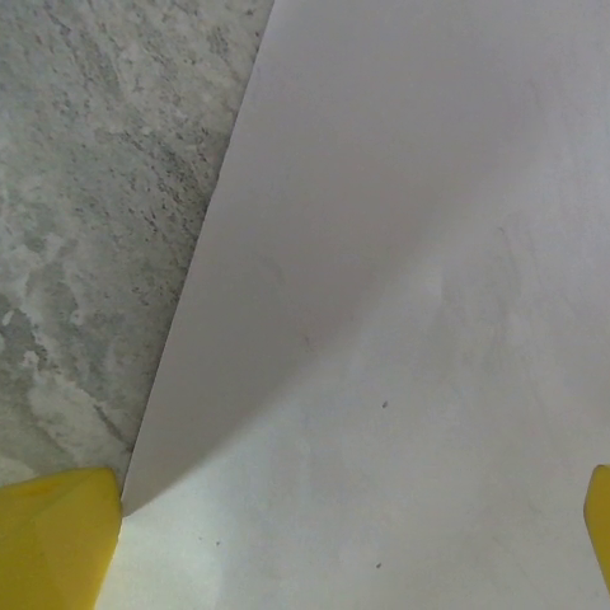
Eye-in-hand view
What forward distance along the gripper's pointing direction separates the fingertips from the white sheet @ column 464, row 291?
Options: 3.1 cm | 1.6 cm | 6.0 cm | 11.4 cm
3.1 cm

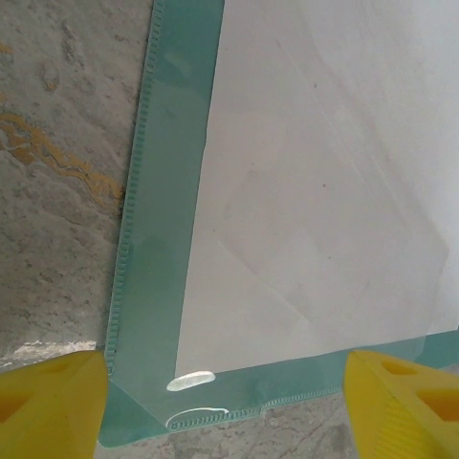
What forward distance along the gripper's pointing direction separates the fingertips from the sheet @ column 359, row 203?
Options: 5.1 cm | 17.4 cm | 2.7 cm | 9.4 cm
9.4 cm

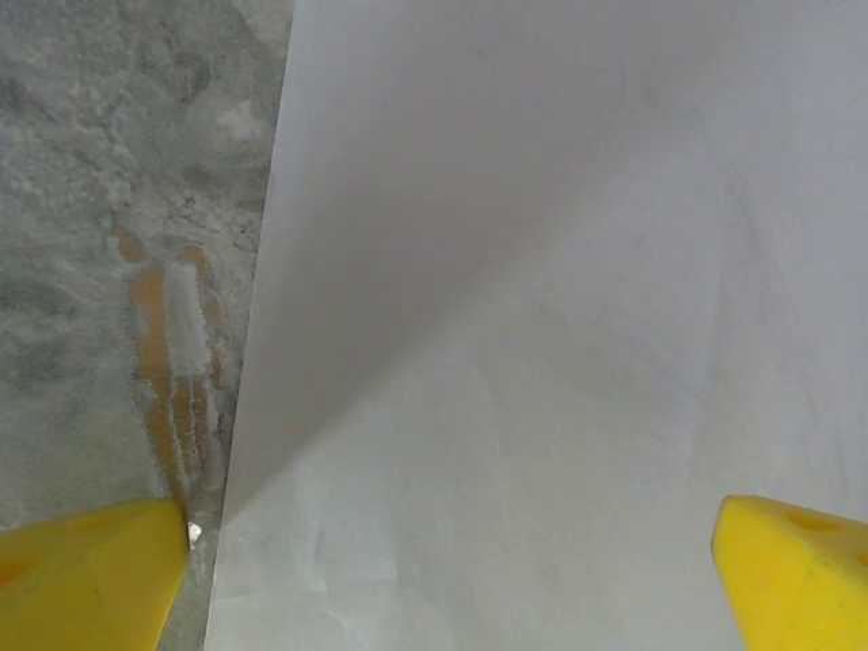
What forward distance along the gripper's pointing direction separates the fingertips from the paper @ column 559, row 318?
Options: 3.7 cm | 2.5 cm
2.5 cm

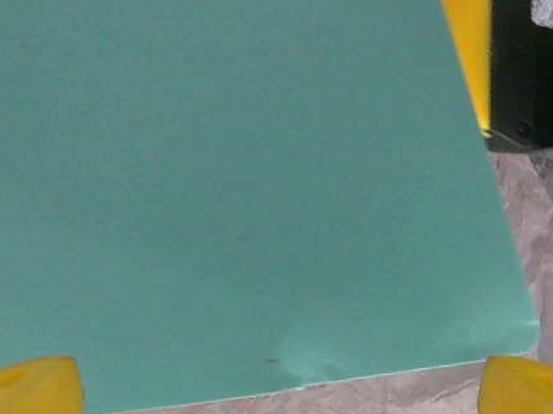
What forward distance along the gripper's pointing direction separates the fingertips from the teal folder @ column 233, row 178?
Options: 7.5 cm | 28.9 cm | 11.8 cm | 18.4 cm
7.5 cm

